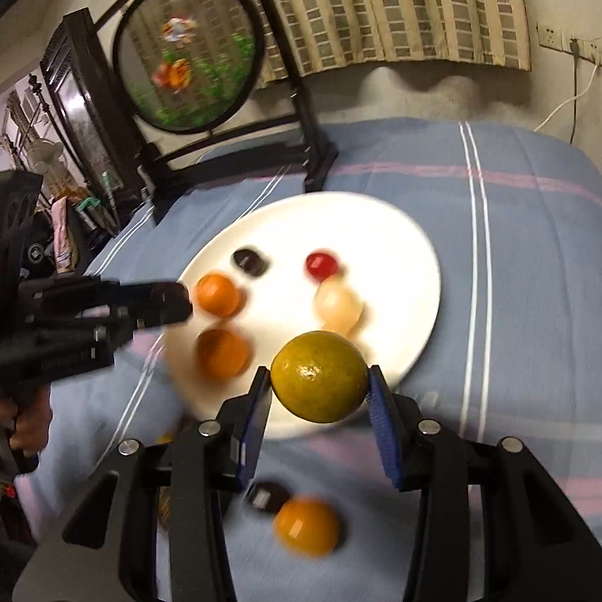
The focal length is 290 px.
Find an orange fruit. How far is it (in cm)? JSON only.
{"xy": [307, 525], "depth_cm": 12.6}
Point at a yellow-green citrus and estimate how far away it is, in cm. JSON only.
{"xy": [319, 377], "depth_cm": 10.1}
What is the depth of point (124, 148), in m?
1.122
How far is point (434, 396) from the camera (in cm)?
17.7
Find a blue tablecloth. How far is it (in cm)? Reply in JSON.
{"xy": [534, 277], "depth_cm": 19.5}
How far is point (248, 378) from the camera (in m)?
0.223
